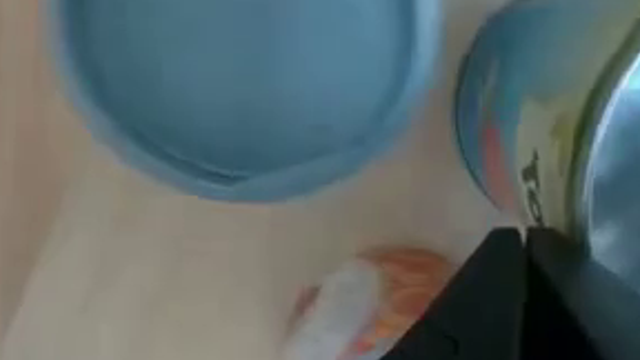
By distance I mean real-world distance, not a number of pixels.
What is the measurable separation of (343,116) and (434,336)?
6.5 cm

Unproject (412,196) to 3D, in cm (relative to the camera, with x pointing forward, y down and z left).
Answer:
(18.9, 0.4, -2.5)

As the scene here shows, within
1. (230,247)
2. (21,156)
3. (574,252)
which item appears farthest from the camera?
(21,156)

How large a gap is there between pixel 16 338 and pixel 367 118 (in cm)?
15.8

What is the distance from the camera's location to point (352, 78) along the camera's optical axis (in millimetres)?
128

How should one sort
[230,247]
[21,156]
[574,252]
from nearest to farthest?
[574,252], [230,247], [21,156]

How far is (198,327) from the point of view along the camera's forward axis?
194 mm

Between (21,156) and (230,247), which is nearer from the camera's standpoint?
(230,247)

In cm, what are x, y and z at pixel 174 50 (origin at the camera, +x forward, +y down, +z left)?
(12.7, -2.2, 2.4)

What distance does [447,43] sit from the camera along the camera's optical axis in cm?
18.0

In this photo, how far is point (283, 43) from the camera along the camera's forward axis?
12.7 centimetres

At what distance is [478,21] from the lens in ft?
0.587

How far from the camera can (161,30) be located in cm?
12.6

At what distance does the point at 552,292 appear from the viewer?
8.0 cm

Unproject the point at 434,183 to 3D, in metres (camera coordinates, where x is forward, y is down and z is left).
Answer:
(0.188, 0.001, -0.030)

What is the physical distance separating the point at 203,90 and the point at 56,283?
0.130 meters

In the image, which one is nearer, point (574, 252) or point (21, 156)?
point (574, 252)

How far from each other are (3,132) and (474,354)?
0.193m

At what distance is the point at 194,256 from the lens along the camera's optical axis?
19.0 cm

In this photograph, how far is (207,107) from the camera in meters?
0.129

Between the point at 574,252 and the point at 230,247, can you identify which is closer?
the point at 574,252

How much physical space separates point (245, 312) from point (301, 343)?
16mm

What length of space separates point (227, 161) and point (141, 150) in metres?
0.014
